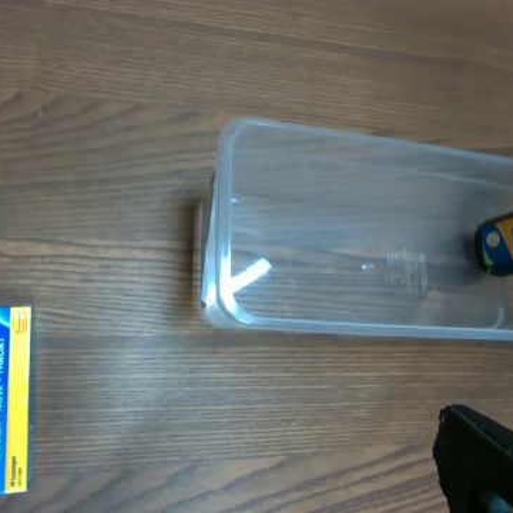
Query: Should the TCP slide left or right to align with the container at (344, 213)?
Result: right
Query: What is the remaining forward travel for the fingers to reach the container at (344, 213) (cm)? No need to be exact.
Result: 32 centimeters
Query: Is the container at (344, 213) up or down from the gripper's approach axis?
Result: down
